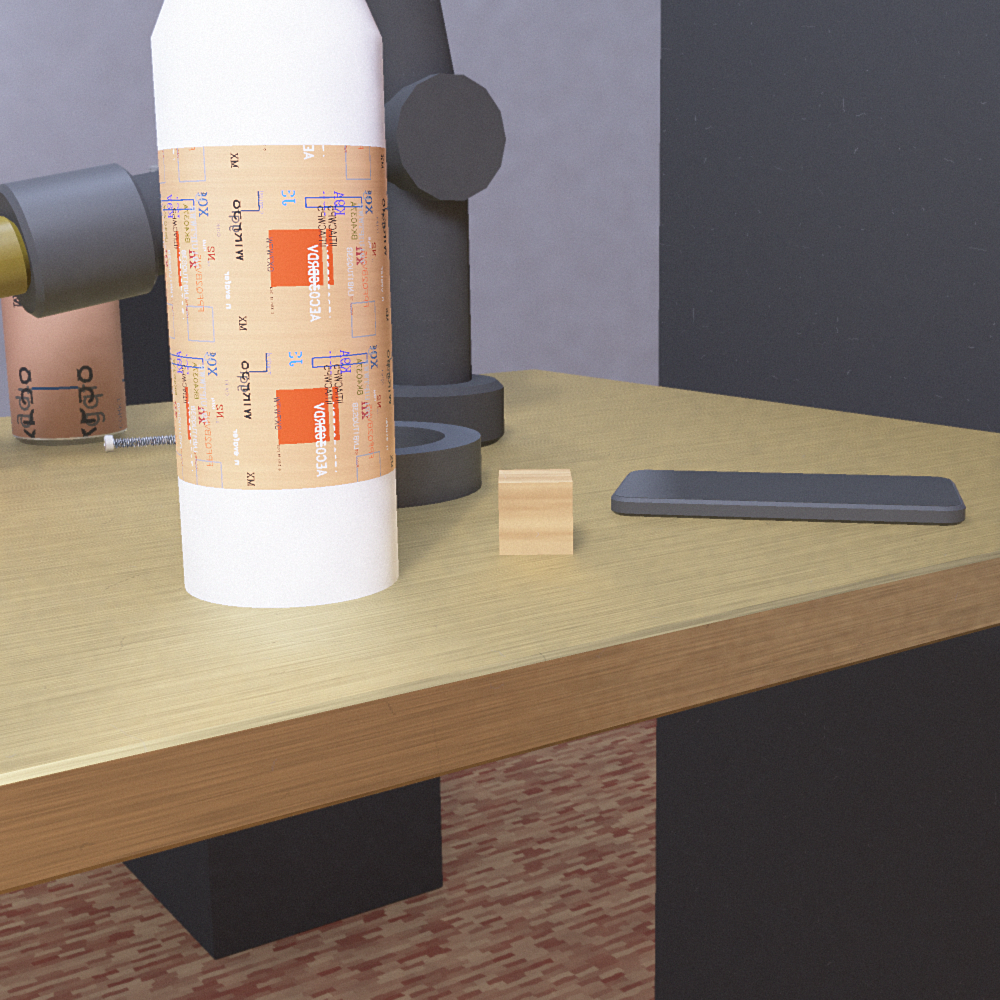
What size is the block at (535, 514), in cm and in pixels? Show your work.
Real size ≈ 3.4 cm
Opposite edges: (535, 469), (535, 554)
Size in the image = 554 − 469 = 85 px
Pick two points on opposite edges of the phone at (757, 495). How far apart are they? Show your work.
Real size ≈ 14.4 cm
Opposite edges: (614, 492), (962, 501)
Size in the image = √((962 − 614)² + (501 − 492)²) = 348 px
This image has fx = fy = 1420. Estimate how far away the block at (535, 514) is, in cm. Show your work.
Distance from the camera = focal length × real size / size in the image = 1420 × 3.4 / 85 = 56.8 cm
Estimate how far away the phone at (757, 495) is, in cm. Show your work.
Distance from the camera = focal length × real size / size in the image = 1420 × 14.4 / 348 = 58.8 cm
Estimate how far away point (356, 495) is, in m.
0.48
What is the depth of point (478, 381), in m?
0.80
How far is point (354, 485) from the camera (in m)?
0.48
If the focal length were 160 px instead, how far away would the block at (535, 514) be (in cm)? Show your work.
Distance from the camera = focal length × real size / size in the image = 160 × 3.4 / 85 = 6.4 cm
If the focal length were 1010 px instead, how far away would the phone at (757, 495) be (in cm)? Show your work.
Distance from the camera = focal length × real size / size in the image = 1010 × 14.4 / 348 = 41.8 cm
